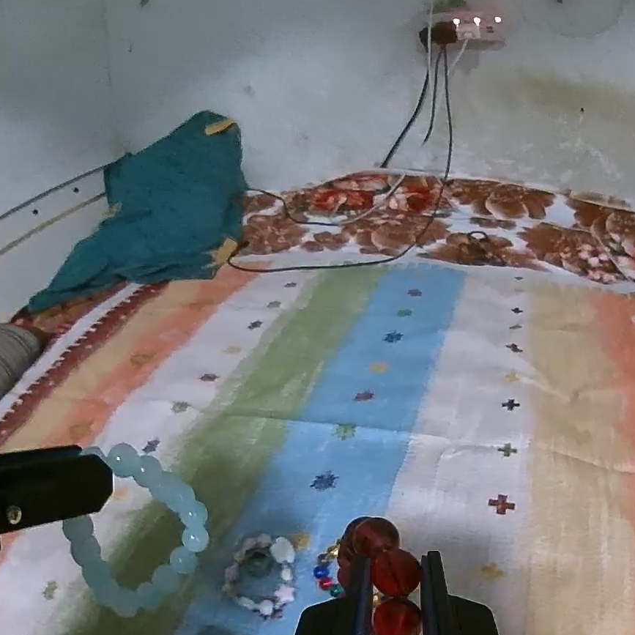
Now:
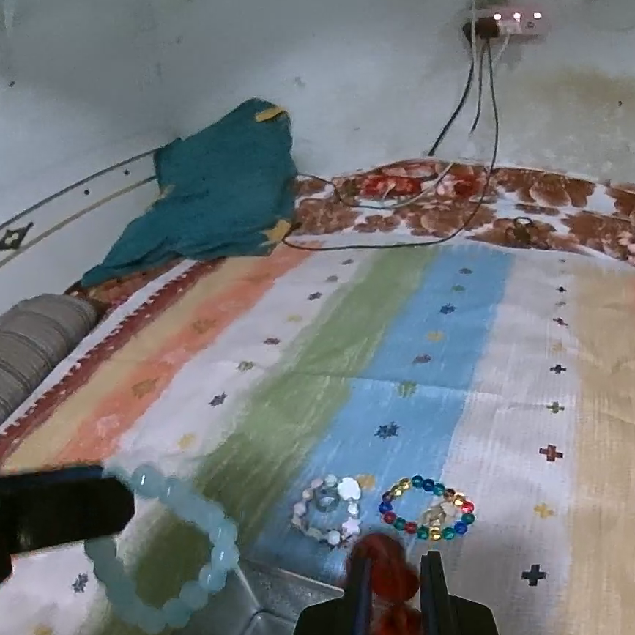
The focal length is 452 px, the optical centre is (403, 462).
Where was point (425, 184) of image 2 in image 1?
[376, 197]
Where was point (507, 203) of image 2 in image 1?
[462, 216]
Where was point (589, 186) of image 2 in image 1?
[548, 197]
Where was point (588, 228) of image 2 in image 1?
[546, 242]
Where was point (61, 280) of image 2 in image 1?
[7, 307]
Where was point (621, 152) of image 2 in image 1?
[581, 160]
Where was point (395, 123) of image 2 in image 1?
[347, 134]
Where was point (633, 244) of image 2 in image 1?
[594, 258]
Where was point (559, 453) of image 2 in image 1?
[510, 504]
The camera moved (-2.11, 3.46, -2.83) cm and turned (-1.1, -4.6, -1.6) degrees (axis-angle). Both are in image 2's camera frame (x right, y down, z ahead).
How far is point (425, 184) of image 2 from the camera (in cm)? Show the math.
Match in image 1: (376, 197)
Lens distortion: too large to triangulate
Depth by eye ≈ 87.3 cm
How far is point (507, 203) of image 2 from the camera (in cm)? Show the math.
Match in image 1: (462, 216)
Lens distortion: too large to triangulate
Depth by eye ≈ 79.7 cm
